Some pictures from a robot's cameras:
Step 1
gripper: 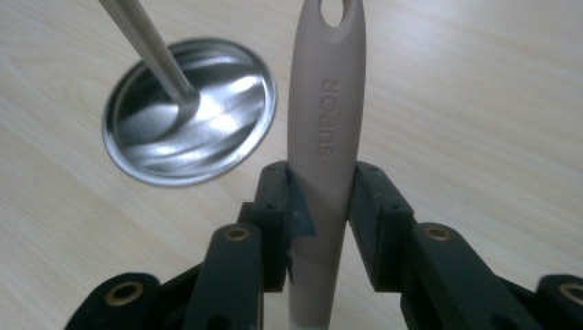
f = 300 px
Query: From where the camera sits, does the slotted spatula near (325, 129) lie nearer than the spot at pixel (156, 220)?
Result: yes
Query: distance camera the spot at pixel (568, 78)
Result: 232 mm
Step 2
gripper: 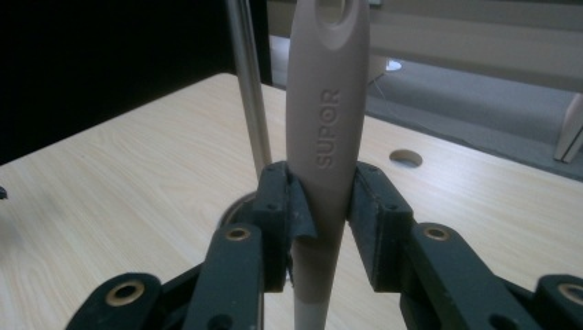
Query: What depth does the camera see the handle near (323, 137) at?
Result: 86 mm
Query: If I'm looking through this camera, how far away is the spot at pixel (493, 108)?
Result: 1742 mm
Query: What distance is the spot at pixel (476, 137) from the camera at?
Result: 1536 mm
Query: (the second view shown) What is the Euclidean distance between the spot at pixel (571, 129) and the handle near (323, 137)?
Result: 1782 mm
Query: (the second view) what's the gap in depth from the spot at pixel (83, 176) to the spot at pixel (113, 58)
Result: 453 mm
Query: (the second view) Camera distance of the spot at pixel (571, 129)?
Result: 1338 mm
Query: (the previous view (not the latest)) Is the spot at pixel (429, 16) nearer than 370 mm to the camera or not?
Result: yes
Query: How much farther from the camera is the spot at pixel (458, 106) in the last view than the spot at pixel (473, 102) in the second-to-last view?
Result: 1540 mm
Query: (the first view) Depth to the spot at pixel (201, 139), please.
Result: 235 mm
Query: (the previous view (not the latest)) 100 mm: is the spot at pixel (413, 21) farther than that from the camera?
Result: yes
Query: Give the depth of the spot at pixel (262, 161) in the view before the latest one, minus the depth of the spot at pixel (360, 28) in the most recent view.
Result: 154 mm
